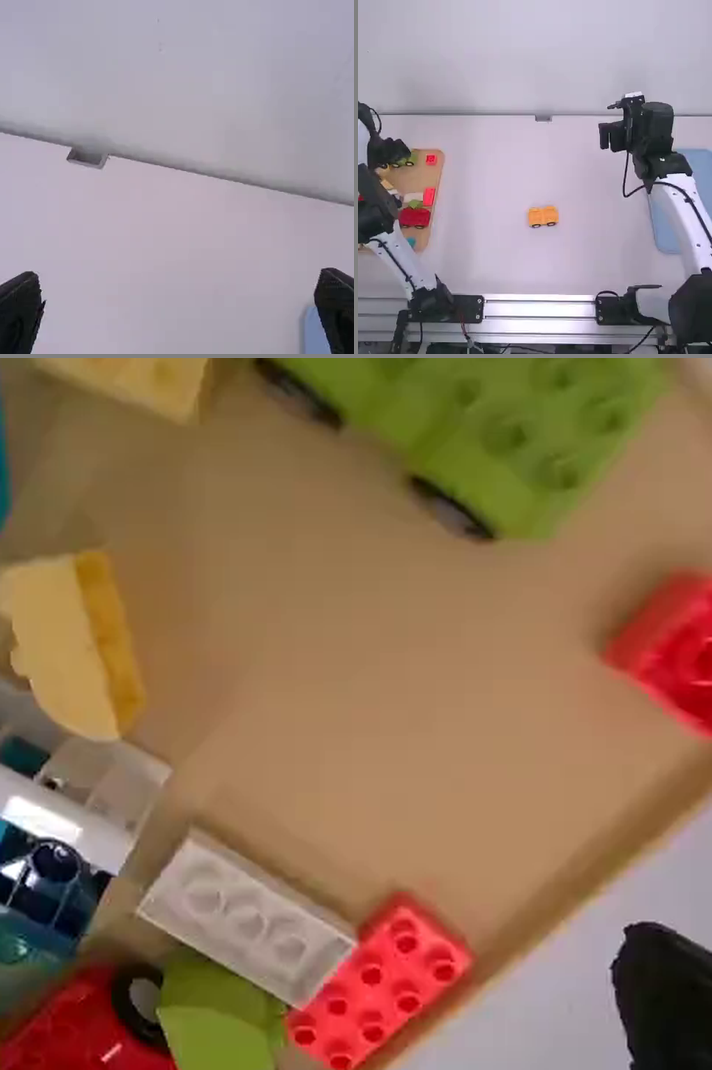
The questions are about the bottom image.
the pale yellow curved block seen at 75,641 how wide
My estimate is 3.1 centimeters.
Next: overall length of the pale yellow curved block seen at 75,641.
It measures roughly 4.7 centimeters.
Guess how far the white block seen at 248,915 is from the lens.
I'd estimate 21.0 centimeters.
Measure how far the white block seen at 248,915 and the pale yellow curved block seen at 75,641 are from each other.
It's about 9.7 centimeters.
